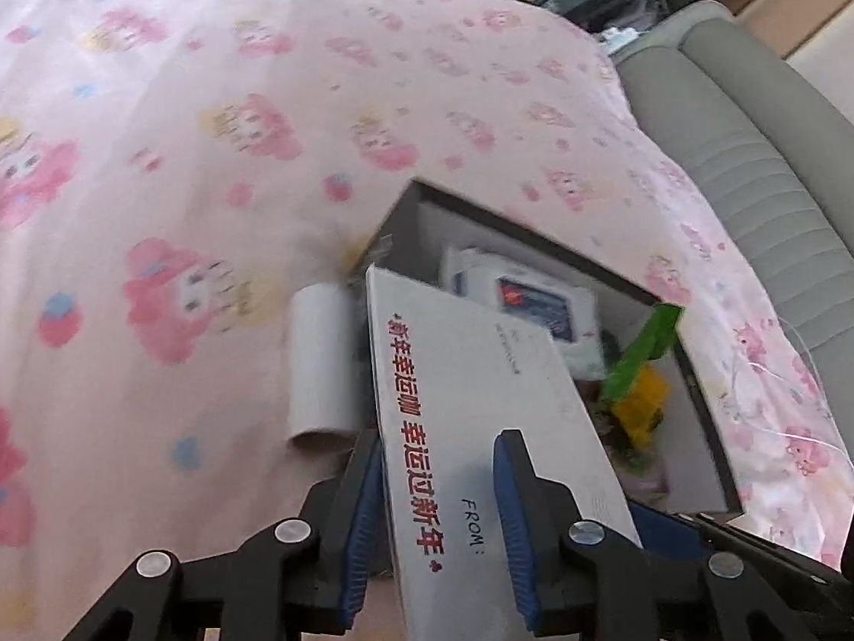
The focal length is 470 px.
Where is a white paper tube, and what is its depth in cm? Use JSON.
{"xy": [323, 362], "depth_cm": 26.4}
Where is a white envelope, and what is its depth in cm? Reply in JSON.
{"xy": [479, 431], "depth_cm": 13.7}
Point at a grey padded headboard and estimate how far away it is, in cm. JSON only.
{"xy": [783, 195], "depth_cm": 73.2}
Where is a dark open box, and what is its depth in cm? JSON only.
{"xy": [410, 210], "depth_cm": 30.1}
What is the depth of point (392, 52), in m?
0.627
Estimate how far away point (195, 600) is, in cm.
6.0
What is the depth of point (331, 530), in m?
0.079
